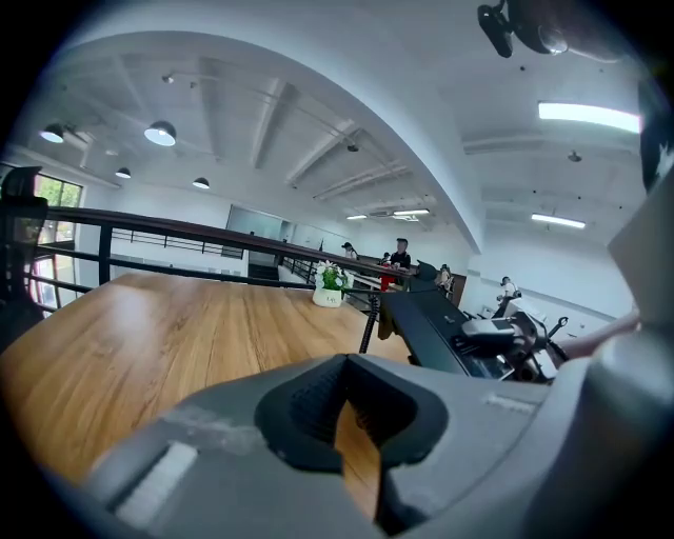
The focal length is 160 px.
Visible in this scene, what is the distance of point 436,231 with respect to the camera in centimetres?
453.4

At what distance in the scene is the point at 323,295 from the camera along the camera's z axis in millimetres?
651

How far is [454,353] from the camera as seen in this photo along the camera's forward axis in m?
0.16

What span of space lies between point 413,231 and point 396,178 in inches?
80.00

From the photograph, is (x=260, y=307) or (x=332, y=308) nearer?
(x=260, y=307)

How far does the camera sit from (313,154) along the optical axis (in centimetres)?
349.1

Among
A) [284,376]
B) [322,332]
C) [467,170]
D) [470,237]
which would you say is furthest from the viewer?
[470,237]

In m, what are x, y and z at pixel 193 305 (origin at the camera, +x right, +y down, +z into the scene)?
(-0.426, 0.094, 0.358)

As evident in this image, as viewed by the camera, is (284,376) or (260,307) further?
(260,307)

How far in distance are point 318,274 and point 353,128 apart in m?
3.16

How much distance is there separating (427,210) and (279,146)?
4.45 metres

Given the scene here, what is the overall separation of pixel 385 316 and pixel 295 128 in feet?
14.11

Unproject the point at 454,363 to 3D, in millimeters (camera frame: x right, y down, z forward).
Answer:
(134, 107, 149)

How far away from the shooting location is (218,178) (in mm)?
3938

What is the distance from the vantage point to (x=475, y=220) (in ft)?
8.92

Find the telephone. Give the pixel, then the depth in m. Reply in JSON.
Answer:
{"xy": [432, 327], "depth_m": 0.200}

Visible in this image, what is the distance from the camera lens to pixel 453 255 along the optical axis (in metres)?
4.10

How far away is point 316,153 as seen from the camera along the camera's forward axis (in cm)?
339.5
